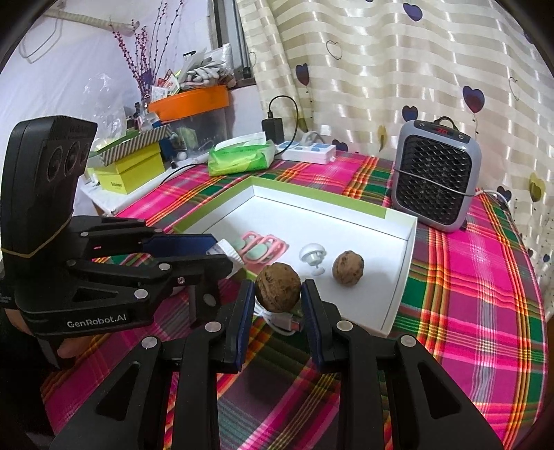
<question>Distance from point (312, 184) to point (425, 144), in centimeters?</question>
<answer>Around 20.3 cm, point to point.</answer>
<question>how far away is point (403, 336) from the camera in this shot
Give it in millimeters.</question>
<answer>65 mm from the camera.</answer>
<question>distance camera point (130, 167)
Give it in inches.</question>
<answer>It's about 17.4 in away.</answer>
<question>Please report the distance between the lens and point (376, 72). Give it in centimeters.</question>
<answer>Its depth is about 34.7 cm.</answer>
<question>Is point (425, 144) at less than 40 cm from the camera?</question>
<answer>Yes.</answer>
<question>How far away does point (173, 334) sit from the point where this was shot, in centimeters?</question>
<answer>Depth: 16.1 cm.</answer>
